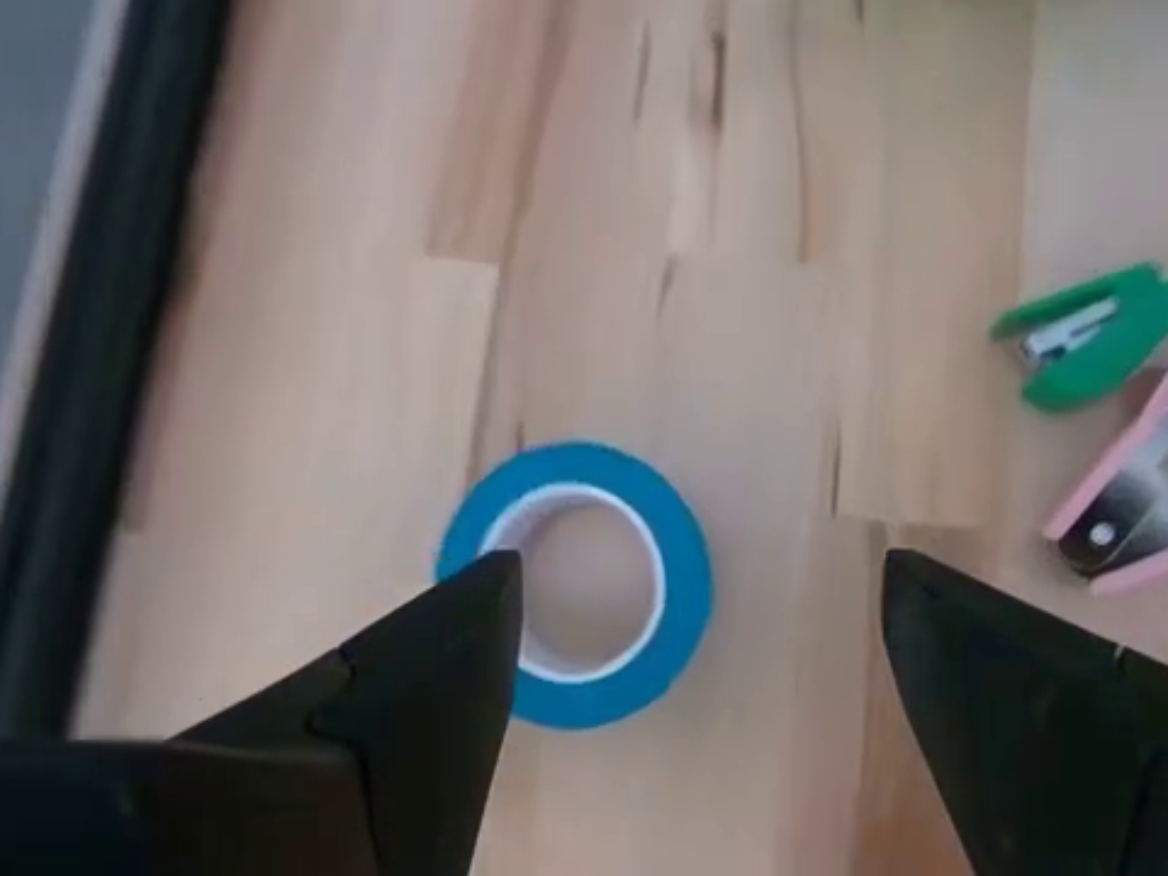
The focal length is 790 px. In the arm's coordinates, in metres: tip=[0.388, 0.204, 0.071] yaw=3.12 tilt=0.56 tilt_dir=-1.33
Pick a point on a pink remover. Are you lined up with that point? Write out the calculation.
Pink remover: at (1154, 519)
Spot straight below the gripper: (734, 588)
Gap right in the image ≈ 0.091 m
Gap up in the image ≈ 0.014 m
Image right, in the arm's axes = (cos(yaw), sin(yaw)) = (cos(3.12), sin(3.12)) = (-1.000, 0.022)
Image up, in the arm's axes = (-sin(yaw), cos(yaw)) = (-0.022, -1.000)
Move = gap right · image right + gap up · image up = 0.091 · (-1.000, 0.022) + 0.014 · (-0.022, -1.000) = (-0.091, -0.012) m
New position = tip + move = (0.388, 0.204) + (-0.091, -0.012) = (0.297, 0.192) m
Distance to move = √((-0.091)² + (-0.012)²) = 0.092 m
Lined up (within 0.02 m)? 0.092 ≥ 0.02, so no
